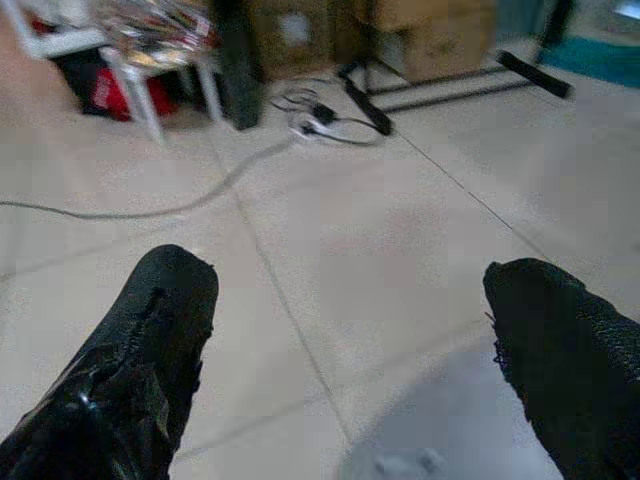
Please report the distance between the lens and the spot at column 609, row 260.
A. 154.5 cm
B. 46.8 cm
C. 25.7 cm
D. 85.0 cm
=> D
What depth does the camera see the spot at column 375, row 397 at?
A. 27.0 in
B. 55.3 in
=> A
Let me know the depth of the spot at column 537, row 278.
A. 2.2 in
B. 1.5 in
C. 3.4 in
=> C
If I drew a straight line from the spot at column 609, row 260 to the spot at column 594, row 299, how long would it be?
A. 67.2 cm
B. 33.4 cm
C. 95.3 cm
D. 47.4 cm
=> C
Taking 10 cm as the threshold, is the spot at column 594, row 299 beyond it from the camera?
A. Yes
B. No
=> B
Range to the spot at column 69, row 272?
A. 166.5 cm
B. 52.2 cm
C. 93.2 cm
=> C
